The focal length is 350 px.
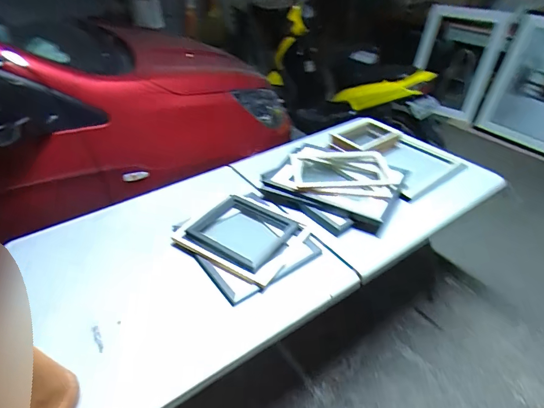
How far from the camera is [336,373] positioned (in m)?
1.50

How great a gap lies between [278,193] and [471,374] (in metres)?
1.15

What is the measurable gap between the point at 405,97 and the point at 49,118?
216.0 centimetres

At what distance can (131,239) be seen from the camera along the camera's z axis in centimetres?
110.0

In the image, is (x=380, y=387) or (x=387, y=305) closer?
(x=380, y=387)

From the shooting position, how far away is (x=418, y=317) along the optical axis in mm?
1678

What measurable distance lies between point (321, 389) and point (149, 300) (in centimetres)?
84.2

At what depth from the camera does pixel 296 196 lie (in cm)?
117.0

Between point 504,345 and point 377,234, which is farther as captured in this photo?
point 504,345

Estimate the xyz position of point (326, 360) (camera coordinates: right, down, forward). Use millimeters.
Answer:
(234, 677, 1531)

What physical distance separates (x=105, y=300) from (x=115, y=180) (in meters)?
0.54

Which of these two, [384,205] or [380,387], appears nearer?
[384,205]

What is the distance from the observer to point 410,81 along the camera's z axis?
230.8 cm

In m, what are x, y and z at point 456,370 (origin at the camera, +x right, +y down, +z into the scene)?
(0.784, 0.708, 1.508)

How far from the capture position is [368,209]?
45.07 inches

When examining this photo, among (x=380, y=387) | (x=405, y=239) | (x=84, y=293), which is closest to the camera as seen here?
(x=84, y=293)

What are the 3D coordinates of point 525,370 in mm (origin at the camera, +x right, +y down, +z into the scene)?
(1074, 707, 1503)

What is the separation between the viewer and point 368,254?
45.05 inches

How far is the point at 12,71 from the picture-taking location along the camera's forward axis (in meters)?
1.10

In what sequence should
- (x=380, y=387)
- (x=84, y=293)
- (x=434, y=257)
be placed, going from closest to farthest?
(x=84, y=293)
(x=380, y=387)
(x=434, y=257)

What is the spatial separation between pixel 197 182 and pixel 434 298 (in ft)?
4.10

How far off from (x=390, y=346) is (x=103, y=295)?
1209 millimetres

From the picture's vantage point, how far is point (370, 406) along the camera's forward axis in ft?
4.50
